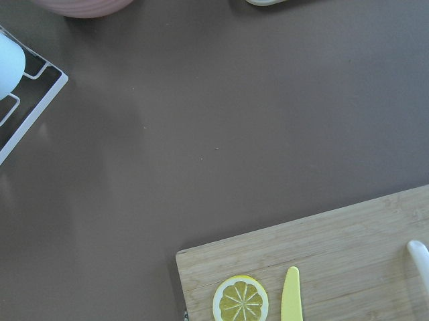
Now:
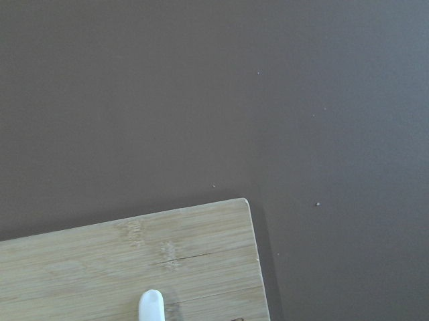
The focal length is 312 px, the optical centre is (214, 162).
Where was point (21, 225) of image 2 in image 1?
[311, 207]
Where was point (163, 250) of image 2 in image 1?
[414, 214]
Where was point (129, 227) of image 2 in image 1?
[390, 200]
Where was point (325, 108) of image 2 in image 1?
out of view
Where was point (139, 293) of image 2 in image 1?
[404, 243]
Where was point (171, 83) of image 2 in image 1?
[391, 109]
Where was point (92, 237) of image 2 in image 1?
[367, 208]
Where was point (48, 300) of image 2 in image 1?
[346, 252]
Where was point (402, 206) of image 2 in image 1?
out of view
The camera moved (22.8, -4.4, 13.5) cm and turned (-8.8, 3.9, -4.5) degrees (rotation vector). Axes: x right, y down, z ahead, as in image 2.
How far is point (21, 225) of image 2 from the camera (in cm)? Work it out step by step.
Match in image 1: (311, 207)
Lens distortion: small
With the camera's turn undone = (311, 207) rotated by (8.8, -3.9, 4.5) degrees = (285, 165)
Shift in x = 285 - 21 = 264 px
Pixels from centre = 285 - 214 = 71 px
Depth = (focal length * move right - pixels from centre * move ahead) / shift = (312 * 22.8 - 71 * 13.5) / 264 = (7113.6 - 958.5) / 264 = 6155.1 / 264 = 23.3 cm
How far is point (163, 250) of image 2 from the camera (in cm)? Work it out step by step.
Match in image 1: (414, 214)
Lens distortion: small
With the camera's turn undone = (414, 214) rotated by (8.8, -3.9, 4.5) degrees = (380, 178)
Shift in x = 380 - 163 = 217 px
Pixels from centre = 380 - 214 = 166 px
Depth = (focal length * move right - pixels from centre * move ahead) / shift = (312 * 22.8 - 166 * 13.5) / 217 = (7113.6 - 2241) / 217 = 4872.6 / 217 = 22.5 cm
